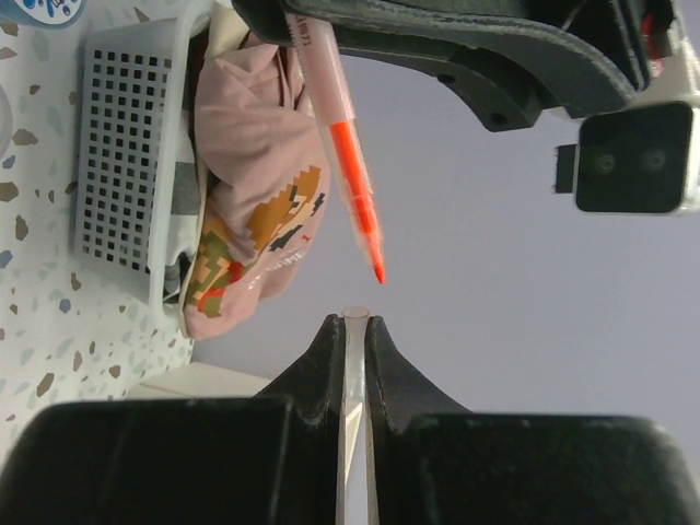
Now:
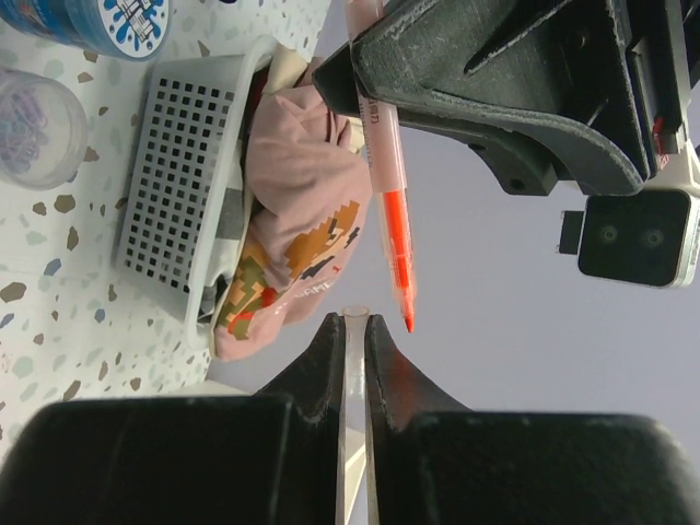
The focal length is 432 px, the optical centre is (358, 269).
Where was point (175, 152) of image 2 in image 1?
[120, 129]
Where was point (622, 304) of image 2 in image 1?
[598, 250]
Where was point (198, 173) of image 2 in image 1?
[146, 149]
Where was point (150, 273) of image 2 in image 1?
[110, 258]
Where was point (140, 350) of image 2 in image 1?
[115, 338]
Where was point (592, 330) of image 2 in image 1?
[569, 279]
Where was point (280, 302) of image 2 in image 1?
[250, 276]
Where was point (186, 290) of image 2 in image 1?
[147, 271]
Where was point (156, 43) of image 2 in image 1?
[75, 7]
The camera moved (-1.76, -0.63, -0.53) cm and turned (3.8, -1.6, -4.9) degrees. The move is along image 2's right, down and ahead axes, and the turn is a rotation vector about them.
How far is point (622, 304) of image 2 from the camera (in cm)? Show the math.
Match in image 1: (598, 250)
Lens distortion: small
Without the rotation = (598, 250) rotated by (-3.8, 1.6, 4.9) degrees = (614, 300)
Disparity in x = 614 - 622 = -8 px, too small to triangulate
Depth ≈ 64.3 cm
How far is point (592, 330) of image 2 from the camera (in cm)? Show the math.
Match in image 1: (569, 279)
Lens distortion: small
Without the rotation = (569, 279) rotated by (-3.8, 1.6, 4.9) degrees = (582, 327)
Disparity in x = 582 - 592 = -10 px
Pixels from centre = 582 - 358 = 224 px
Depth = (focal length × move right - pixels from centre × move ahead) / disparity = (432 × (-1.76) - 224 × (-0.53)) / (-10) = (-760.32 - (-118.72)) / (-10) = -641.6 / (-10) = 64.2 cm
